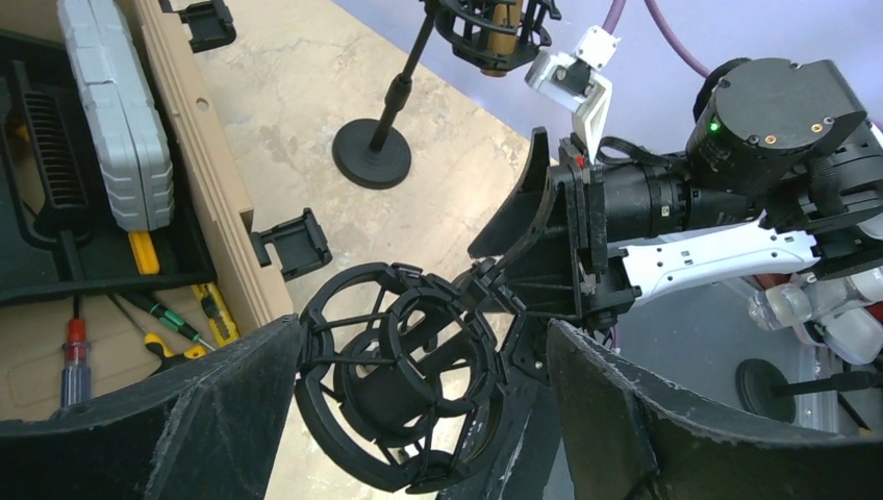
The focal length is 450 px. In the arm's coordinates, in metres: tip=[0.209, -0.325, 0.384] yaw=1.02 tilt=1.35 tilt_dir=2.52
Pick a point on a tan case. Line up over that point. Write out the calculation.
Tan case: at (124, 364)
Going straight down, the gripper lands at: (315, 439)
Offset right in the picture: about -0.184 m
Offset up in the picture: about 0.056 m
Picture right, in the arm's axes = (cos(yaw), sin(yaw)) = (cos(1.02), sin(1.02)) = (0.523, 0.852)
Picture up, in the arm's axes = (-sin(yaw), cos(yaw)) = (-0.852, 0.523)
Move = offset right * picture right + offset up * picture up = -0.184 * (0.523, 0.852) + 0.056 * (-0.852, 0.523) = (-0.144, -0.127) m
Goal = tip + move = (0.209, -0.325) + (-0.144, -0.127) = (0.065, -0.452) m
Length of the move = sqrt((-0.144)^2 + (-0.127)^2) = 0.192 m
Lined up to begin with (within 0.02 m)? 0.192 >= 0.02, so no
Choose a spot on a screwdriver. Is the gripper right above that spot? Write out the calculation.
Screwdriver: at (142, 301)
Going straight down, the gripper lands at: (315, 439)
Offset right in the picture: about -0.182 m
Offset up in the picture: about 0.113 m
Picture right, in the arm's axes = (cos(yaw), sin(yaw)) = (cos(1.02), sin(1.02)) = (0.523, 0.852)
Picture up, in the arm's axes = (-sin(yaw), cos(yaw)) = (-0.852, 0.523)
Move = offset right * picture right + offset up * picture up = -0.182 * (0.523, 0.852) + 0.113 * (-0.852, 0.523) = (-0.191, -0.096) m
Goal = tip + move = (0.209, -0.325) + (-0.191, -0.096) = (0.018, -0.421) m
Length of the move = sqrt((-0.191)^2 + (-0.096)^2) = 0.214 m
Lined up (within 0.02 m)? 0.214 >= 0.02, so no
